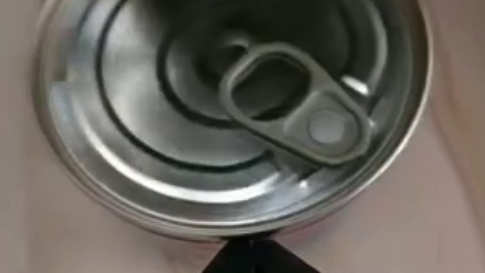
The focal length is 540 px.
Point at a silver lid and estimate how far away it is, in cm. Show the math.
Position in the image: (201, 172)
Opposite edges: (34, 97), (428, 40)
Span in pixels = sqrt((428 - 34)^2 + (97 - 40)^2) = 398 px
True span: about 8.8 cm
Depth = focal length * true span / span in pixels = 540 * 8.8 / 398 = 11.9 cm
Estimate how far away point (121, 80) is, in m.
0.123
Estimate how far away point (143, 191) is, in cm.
11.6
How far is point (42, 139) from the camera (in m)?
0.167
